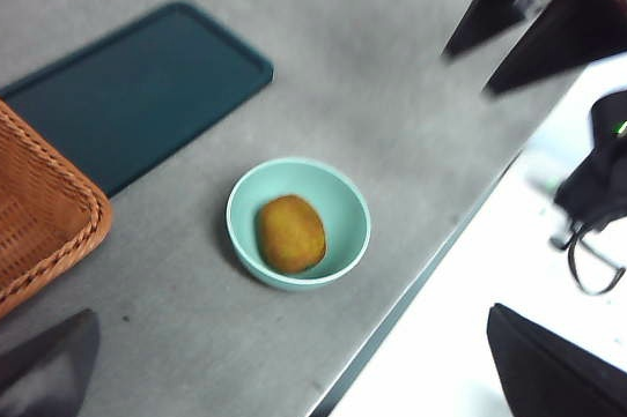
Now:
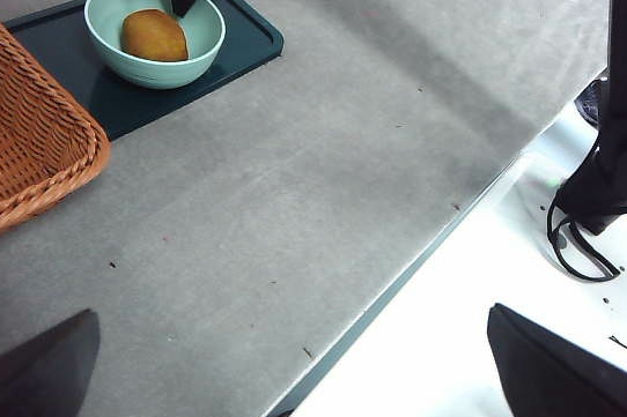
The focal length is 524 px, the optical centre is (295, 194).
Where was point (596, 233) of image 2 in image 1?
[597, 232]
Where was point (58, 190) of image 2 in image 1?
[68, 259]
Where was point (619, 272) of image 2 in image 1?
[620, 272]
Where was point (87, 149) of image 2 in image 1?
[90, 216]
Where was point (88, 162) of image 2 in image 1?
[92, 229]
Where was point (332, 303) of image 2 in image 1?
[337, 333]
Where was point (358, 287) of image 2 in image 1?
[361, 314]
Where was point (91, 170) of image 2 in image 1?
[97, 235]
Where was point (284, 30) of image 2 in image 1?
[273, 57]
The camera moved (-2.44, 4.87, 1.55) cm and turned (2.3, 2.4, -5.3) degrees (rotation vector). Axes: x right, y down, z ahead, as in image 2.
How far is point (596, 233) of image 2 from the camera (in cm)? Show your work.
Match in image 1: (597, 232)
Lens distortion: small
With the camera's turn undone = (597, 232) rotated by (-2.3, -2.4, 5.3) degrees = (564, 278)
Shift in y = 278 − 233 = 45 px
Pixels from centre = 278 − 194 = 84 px
Depth = (focal length × move down − pixels from centre × move ahead) ÷ shift = (524 × 4.87 − 84 × 1.55) ÷ 45 = (2551.88 − 130.2) ÷ 45 = 2421.68 ÷ 45 = 53.8 cm
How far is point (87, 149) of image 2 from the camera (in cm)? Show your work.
Match in image 1: (90, 216)
Lens distortion: small
With the camera's turn undone = (90, 216) rotated by (-2.3, -2.4, 5.3) degrees = (62, 217)
Shift in y = 217 − 149 = 68 px
Pixels from centre = 217 − 194 = 23 px
Depth = (focal length × move down − pixels from centre × move ahead) ÷ shift = (524 × 4.87 − 23 × 1.55) ÷ 68 = (2551.88 − 35.65) ÷ 68 = 2516.23 ÷ 68 = 37.0 cm
